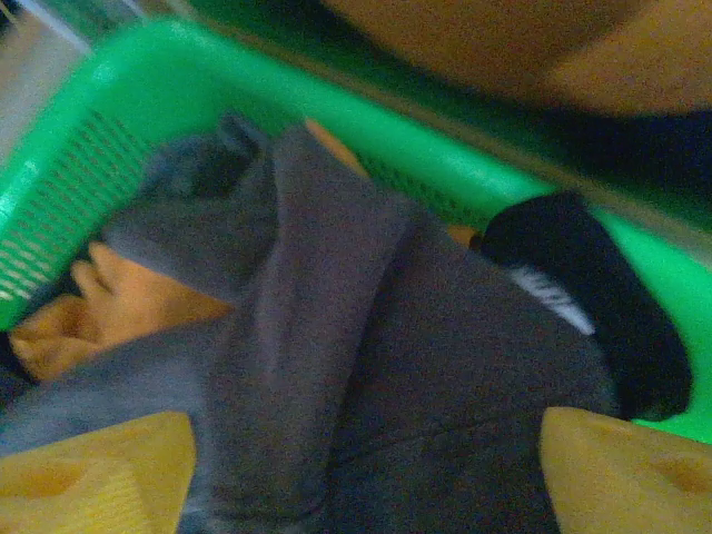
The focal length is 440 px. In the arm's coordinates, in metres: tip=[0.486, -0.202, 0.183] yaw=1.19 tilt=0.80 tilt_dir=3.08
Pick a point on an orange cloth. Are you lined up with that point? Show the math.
Orange cloth: at (124, 300)
Spot straight below the gripper: (422, 420)
Offset right in the image ≈ -0.112 m
Offset up in the image ≈ 0.047 m
Image right, in the arm's axes = (cos(yaw), sin(yaw)) = (cos(1.19), sin(1.19)) = (0.372, 0.928)
Image up, in the arm's axes = (-sin(yaw), cos(yaw)) = (-0.928, 0.372)
Move = offset right * image right + offset up * image up = -0.112 * (0.372, 0.928) + 0.047 * (-0.928, 0.372) = (-0.085, -0.086) m
Goal = tip + move = (0.486, -0.202) + (-0.085, -0.086) = (0.401, -0.288) m
Length of the move = sqrt((-0.085)^2 + (-0.086)^2) = 0.121 m
Lined up (within 0.02 m)? 0.121 >= 0.02, so no
